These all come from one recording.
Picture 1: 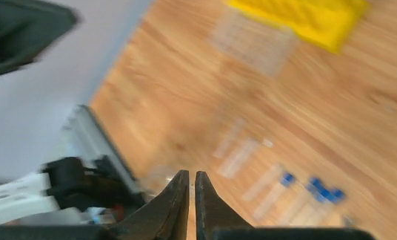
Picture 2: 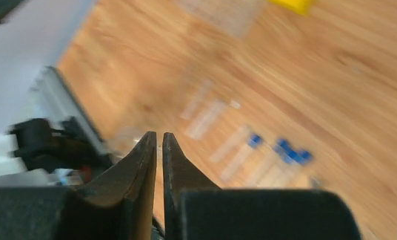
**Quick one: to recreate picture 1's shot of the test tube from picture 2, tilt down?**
no

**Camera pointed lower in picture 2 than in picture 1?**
yes

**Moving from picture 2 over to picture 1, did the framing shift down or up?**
up

